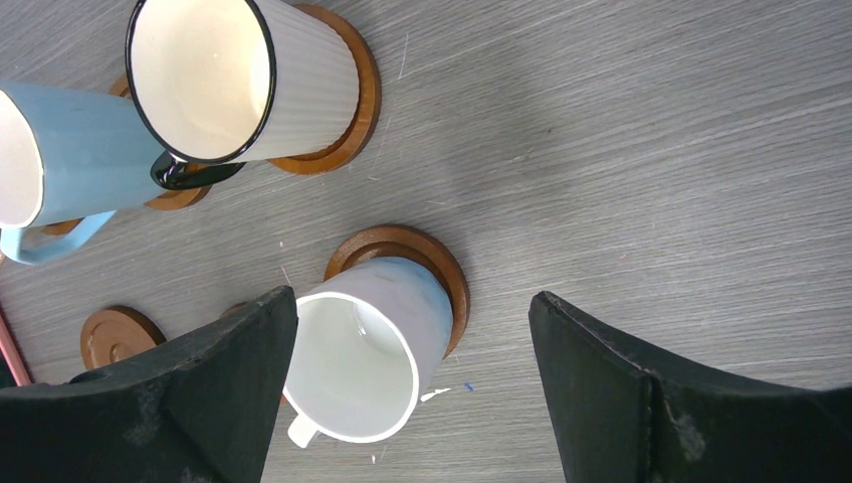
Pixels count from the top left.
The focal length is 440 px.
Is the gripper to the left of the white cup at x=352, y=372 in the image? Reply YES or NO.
NO

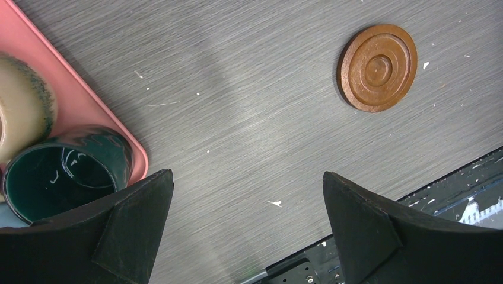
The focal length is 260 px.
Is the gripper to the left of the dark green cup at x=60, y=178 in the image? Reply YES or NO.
NO

